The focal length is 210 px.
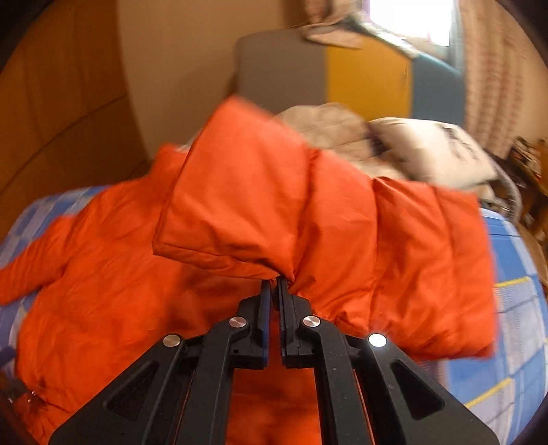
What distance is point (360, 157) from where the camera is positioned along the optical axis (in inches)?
25.15

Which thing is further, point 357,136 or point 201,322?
point 357,136

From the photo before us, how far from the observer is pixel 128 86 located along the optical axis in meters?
0.969

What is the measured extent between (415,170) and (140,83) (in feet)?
5.332

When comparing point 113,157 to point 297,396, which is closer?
point 297,396

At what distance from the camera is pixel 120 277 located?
18.9 cm

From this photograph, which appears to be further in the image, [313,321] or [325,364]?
[313,321]

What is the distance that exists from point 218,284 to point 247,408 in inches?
4.49

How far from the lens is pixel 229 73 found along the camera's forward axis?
93.5 cm

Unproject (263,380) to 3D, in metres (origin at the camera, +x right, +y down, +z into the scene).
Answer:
(-0.008, 0.108, 0.126)

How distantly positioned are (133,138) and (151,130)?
0.149m

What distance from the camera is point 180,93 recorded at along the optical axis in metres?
1.041

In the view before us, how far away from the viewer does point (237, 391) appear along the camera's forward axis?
0.121 metres

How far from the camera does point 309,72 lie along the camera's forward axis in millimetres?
662

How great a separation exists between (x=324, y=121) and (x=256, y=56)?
1.369 ft

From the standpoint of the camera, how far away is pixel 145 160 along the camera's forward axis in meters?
1.385

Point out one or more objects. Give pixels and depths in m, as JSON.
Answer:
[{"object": "pale pillow", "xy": [431, 150], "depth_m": 0.466}, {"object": "beige garment", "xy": [329, 127], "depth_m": 0.640}]

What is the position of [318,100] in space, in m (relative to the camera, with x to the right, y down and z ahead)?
(0.173, -0.518, 0.723)
